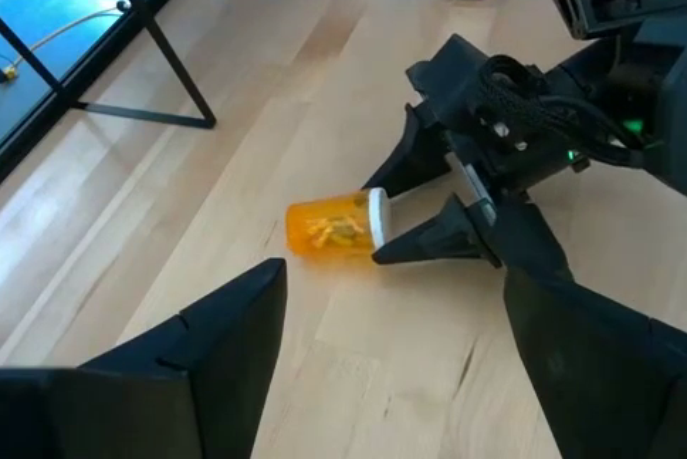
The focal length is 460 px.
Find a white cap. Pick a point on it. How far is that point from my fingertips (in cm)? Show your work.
Where the fingertips would meet: pixel (396, 288), depth: about 11.0 cm
White cap: pixel (379, 202), depth: about 30.1 cm
Ahead = object depth - fingertip depth = 30.1 - 11.0 = 19.1 cm
Right of the fingertips: about 0.7 cm
Down from the fingertips: about -2.2 cm
Distance = sqrt(ahead^2 + right^2 + down^2) = sqrt(19.1^2 + 0.7^2 + (-2.2)^2) = 19.2 cm
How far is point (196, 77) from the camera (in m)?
0.500
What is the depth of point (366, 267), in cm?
32.3
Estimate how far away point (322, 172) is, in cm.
38.4
